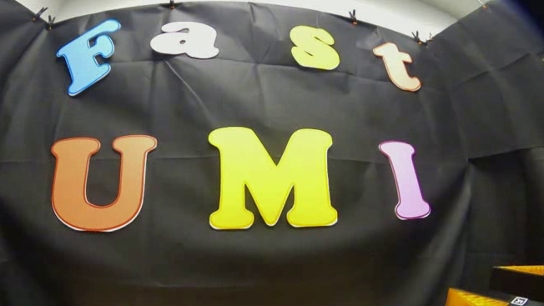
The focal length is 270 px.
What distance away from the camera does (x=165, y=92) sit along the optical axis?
714 mm

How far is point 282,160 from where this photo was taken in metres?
0.716

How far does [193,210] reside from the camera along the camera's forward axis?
2.043 feet

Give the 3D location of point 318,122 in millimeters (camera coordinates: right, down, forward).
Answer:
(139, -104, 786)

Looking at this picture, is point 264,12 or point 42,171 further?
point 264,12

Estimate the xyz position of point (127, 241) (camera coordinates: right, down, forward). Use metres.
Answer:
(-0.358, 0.243, 0.557)

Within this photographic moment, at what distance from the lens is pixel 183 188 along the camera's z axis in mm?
636

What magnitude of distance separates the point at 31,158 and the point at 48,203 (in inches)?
6.77

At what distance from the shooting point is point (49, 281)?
0.468 metres

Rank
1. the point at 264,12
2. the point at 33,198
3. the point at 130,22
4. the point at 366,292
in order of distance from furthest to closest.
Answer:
1. the point at 264,12
2. the point at 130,22
3. the point at 366,292
4. the point at 33,198

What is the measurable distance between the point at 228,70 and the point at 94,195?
1.842 ft

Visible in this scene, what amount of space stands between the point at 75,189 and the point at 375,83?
1033 millimetres

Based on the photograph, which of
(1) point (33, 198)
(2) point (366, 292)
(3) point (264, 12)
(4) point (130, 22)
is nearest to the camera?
(1) point (33, 198)

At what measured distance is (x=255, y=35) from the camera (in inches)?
33.49

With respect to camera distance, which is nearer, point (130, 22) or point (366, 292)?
point (366, 292)

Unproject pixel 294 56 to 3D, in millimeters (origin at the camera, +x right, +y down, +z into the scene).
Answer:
(91, -373, 854)

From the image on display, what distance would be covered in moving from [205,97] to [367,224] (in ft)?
2.003

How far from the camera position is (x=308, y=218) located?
68.4cm

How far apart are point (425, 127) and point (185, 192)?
0.890m

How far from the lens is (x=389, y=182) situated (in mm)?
779

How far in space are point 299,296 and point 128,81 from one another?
0.867 m

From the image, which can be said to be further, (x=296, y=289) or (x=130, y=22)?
(x=130, y=22)

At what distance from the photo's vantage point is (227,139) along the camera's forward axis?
69.9 cm
